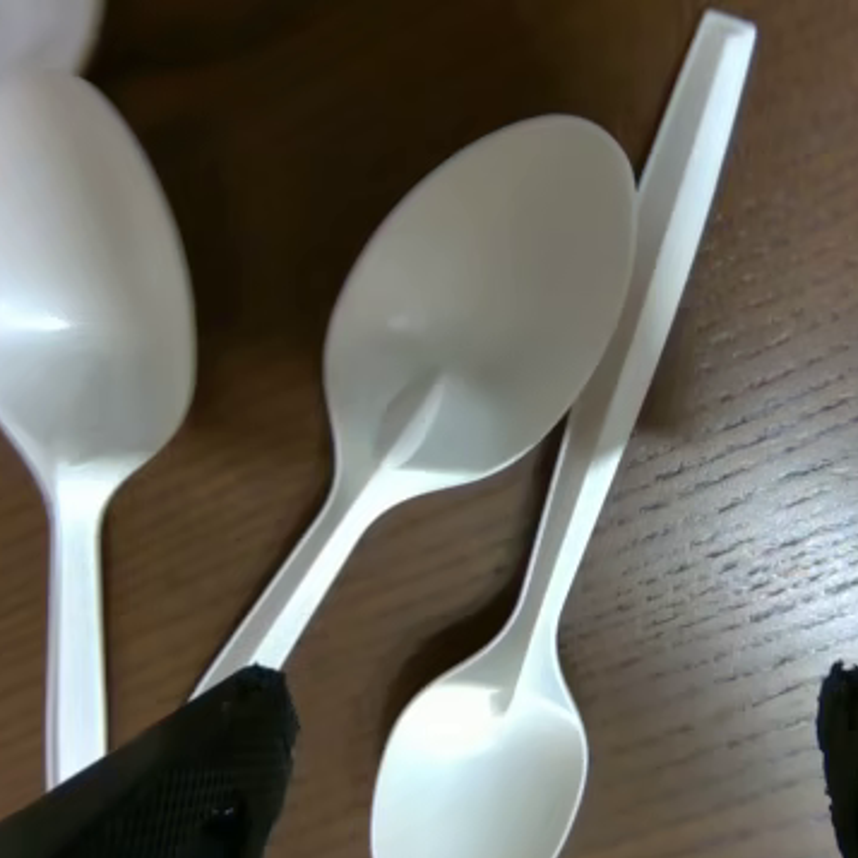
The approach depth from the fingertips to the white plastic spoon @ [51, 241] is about 4.0 centimeters.
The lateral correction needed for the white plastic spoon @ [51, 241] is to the left.
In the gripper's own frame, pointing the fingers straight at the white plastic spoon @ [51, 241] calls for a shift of 6.9 centimeters left and 4.8 centimeters up.
